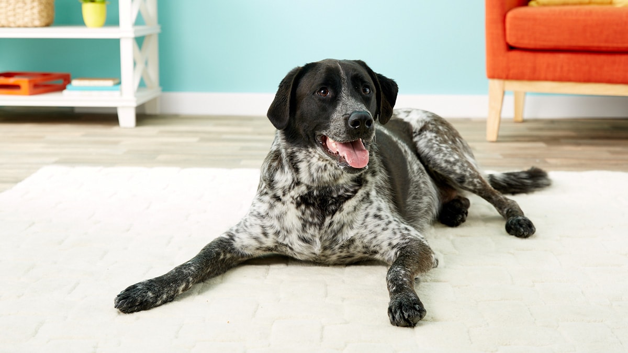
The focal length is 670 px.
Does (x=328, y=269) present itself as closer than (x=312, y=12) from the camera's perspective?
Yes

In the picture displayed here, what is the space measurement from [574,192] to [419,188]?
872 mm

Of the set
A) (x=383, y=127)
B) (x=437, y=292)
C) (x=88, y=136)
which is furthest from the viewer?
(x=88, y=136)

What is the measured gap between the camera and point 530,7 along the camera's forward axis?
393 centimetres

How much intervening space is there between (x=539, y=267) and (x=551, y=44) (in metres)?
2.05

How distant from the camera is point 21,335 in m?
1.66

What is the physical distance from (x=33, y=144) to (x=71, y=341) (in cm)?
256

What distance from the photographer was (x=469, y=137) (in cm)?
424

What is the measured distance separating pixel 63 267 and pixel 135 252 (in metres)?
0.24

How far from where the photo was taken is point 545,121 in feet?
15.7

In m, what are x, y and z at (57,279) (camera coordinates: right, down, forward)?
(-0.78, 0.31, 2.03)

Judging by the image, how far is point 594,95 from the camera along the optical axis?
486 cm

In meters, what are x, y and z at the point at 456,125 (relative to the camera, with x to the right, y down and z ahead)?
(0.98, -0.35, 4.62)

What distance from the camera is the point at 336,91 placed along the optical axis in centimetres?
203

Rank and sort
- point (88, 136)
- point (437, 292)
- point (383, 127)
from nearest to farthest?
point (437, 292)
point (383, 127)
point (88, 136)

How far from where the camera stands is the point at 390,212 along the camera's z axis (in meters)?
2.18

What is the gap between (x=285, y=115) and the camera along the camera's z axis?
207cm

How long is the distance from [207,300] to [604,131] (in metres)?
3.44

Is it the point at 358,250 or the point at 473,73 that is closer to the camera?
the point at 358,250

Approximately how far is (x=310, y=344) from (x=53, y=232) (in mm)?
1253

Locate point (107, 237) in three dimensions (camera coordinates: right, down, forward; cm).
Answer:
(-74, 22, 240)

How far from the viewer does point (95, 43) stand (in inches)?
192
